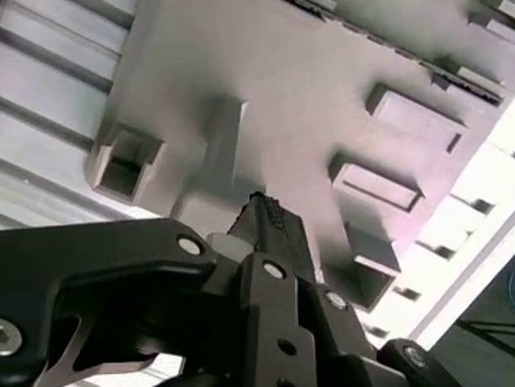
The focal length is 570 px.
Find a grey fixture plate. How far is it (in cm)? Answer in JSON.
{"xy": [210, 42], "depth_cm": 31.9}
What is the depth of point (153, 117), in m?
0.343
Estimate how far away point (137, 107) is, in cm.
34.1
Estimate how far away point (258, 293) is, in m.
0.110
